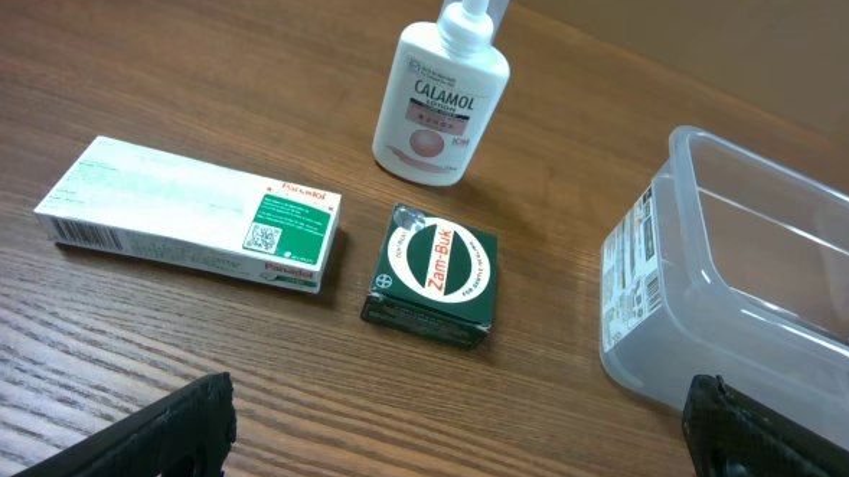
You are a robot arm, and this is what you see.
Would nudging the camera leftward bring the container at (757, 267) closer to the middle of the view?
no

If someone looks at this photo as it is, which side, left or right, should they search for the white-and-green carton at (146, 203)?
left

